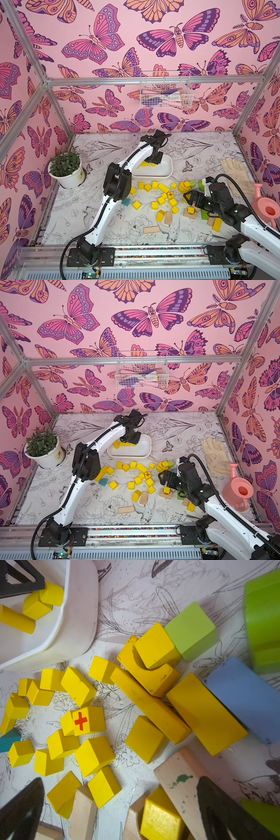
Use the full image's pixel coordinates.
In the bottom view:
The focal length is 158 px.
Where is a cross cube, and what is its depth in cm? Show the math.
Position in the image: (88, 721)
Endpoints: (73, 722), (104, 718)
Apparent span = sqrt((104 - 73)^2 + (722 - 718)^2) = 31 px
Physical span: about 3.8 cm
Distance = focal length * physical span / apparent span = 158 * 3.8 / 31 = 19.4 cm
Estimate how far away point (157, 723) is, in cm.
13.6
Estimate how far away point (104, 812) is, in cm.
19.5
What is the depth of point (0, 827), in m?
0.063
